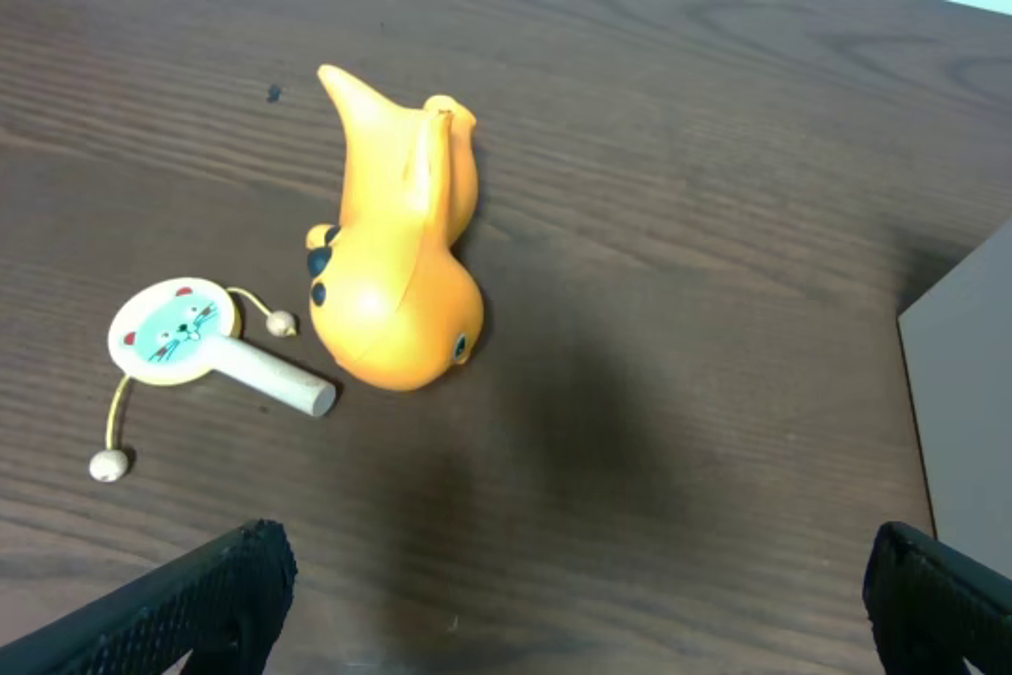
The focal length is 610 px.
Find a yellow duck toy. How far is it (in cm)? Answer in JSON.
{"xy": [398, 299], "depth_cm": 22.0}
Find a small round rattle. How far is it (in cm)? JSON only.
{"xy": [177, 327], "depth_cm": 26.0}
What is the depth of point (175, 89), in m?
0.337
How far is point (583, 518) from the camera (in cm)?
25.3
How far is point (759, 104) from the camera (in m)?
0.402
